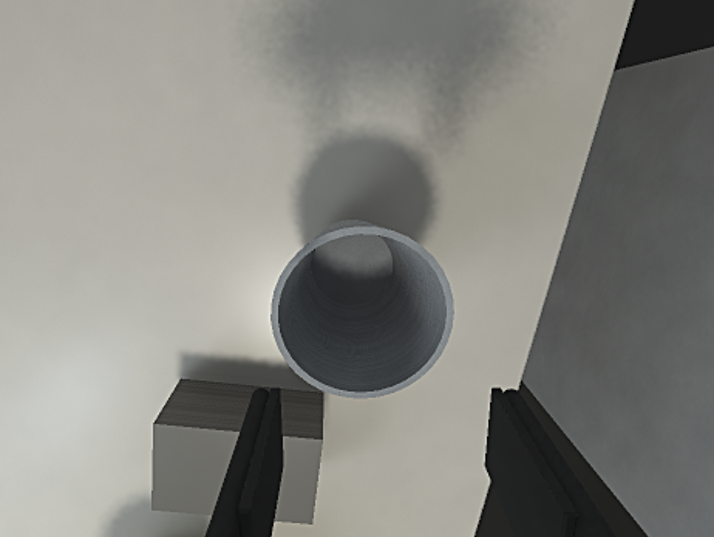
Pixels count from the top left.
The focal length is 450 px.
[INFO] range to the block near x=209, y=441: 24 cm
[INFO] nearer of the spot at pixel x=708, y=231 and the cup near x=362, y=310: the cup near x=362, y=310
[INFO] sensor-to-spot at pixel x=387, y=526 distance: 32 cm
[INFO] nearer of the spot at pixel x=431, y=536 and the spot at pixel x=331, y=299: the spot at pixel x=331, y=299
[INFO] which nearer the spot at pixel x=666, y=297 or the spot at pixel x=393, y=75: the spot at pixel x=393, y=75
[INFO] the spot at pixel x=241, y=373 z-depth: 28 cm
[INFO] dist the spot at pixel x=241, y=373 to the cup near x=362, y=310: 9 cm
